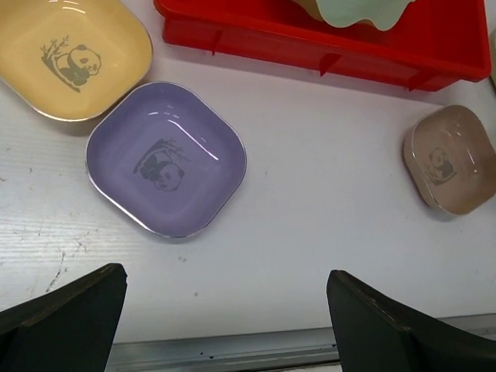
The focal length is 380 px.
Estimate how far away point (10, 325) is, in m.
0.084
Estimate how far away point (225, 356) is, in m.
0.410
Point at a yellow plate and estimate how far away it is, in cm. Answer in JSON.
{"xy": [72, 56], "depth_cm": 38.8}
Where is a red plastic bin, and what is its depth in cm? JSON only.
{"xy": [437, 47], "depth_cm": 54.4}
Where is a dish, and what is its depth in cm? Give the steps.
Location: (452, 162)
Opposite edges: (429, 115), (475, 207)
Size in the image = sqrt((475 - 429)^2 + (207 - 115)^2) = 103 px
Actual size: about 14.4 cm
Distance from the camera = focal length * actual size / size in the image = 380 * 14.4 / 103 = 53.1 cm
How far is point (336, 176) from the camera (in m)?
0.477
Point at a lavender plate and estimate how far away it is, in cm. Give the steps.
Location: (166, 159)
Opposite edges: (112, 111), (219, 208)
Size in the image = sqrt((219 - 112)^2 + (208 - 111)^2) = 144 px
Actual size: about 14.4 cm
Distance from the camera = focal length * actual size / size in the image = 380 * 14.4 / 144 = 38.0 cm
